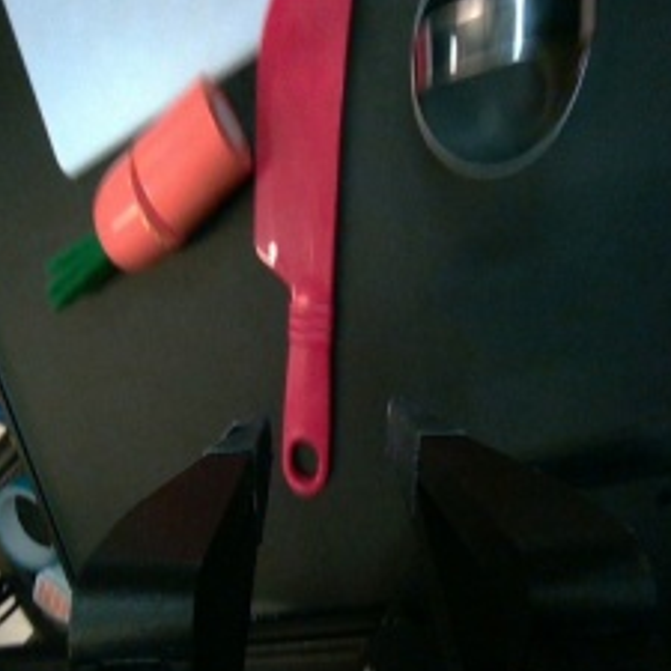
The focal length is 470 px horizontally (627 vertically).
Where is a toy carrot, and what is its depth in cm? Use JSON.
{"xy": [162, 180], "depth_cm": 19.9}
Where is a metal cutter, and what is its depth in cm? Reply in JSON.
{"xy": [505, 70], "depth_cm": 17.1}
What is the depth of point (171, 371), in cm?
25.6
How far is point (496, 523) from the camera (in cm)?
8.0
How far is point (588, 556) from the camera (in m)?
0.072
